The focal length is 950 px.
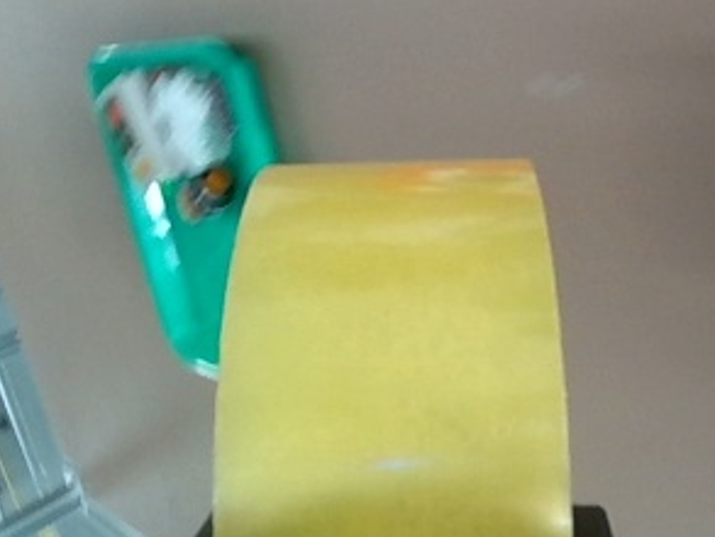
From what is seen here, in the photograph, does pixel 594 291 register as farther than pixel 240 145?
No

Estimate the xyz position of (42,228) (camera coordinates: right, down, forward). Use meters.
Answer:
(-0.408, -0.055, 1.296)

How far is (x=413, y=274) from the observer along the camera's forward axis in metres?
0.145

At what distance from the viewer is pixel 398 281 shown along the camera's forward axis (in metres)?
0.145

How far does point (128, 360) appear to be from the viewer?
1254mm

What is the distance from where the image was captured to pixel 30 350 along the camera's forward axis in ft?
5.087

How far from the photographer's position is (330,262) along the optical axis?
14.7 centimetres

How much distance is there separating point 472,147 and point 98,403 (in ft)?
3.058

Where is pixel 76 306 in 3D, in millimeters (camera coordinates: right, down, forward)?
(-367, 48, 1314)

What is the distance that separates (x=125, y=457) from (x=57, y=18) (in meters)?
0.659

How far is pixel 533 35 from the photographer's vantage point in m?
0.548

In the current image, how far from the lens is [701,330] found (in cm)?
53.9

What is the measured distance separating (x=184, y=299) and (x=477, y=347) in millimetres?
888

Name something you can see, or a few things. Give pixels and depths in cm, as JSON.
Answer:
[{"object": "roll", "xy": [396, 467], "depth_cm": 13.5}]

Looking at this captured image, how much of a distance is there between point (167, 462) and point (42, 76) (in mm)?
517

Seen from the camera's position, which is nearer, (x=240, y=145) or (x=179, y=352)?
(x=240, y=145)

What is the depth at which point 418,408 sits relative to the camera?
0.136 m

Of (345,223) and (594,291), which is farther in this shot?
(594,291)
